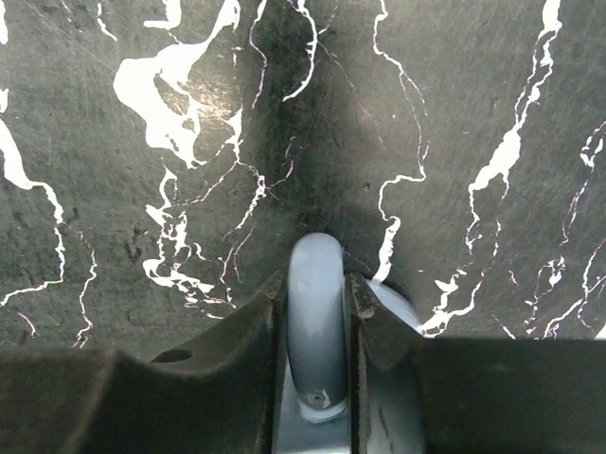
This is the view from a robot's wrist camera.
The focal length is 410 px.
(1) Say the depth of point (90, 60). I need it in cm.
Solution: about 13.0 cm
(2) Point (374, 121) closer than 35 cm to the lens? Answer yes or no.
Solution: yes
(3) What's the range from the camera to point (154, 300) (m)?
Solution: about 0.194 m
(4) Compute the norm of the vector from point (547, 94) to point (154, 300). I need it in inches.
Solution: about 7.2 in
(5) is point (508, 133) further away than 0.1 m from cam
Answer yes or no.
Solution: yes
